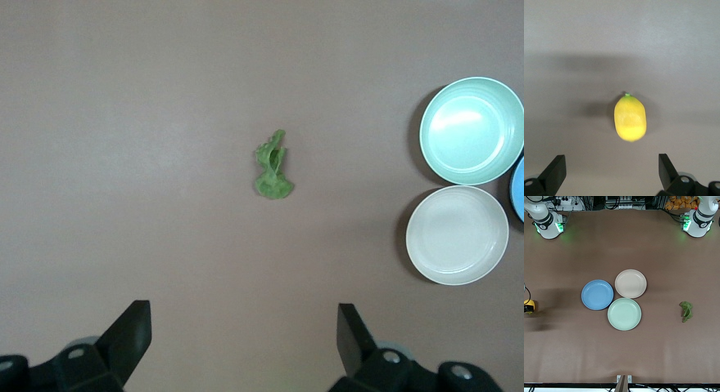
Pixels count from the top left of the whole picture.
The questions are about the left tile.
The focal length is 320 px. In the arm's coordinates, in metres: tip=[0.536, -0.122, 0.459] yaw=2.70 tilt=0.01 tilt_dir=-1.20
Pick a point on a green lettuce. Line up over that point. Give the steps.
Green lettuce: pixel (272, 167)
Going straight down, the gripper lands at: (261, 212)
Error right in the picture ≈ 0.024 m
Error up in the picture ≈ 0.087 m
Picture right, in the arm's axes = (cos(yaw), sin(yaw)) = (cos(2.70), sin(2.70)) = (-0.904, 0.427)
Picture up, in the arm's axes = (-sin(yaw), cos(yaw)) = (-0.427, -0.904)
Move = error right * picture right + error up * picture up = 0.024 * (-0.904, 0.427) + 0.087 * (-0.427, -0.904) = (-0.059, -0.068) m
Goal = tip + move = (0.536, -0.122) + (-0.059, -0.068) = (0.477, -0.190) m
Distance to move = sqrt((-0.059)^2 + (-0.068)^2) = 0.090 m
Lined up before the move (within 0.02 m)? 0.090 >= 0.02, so no
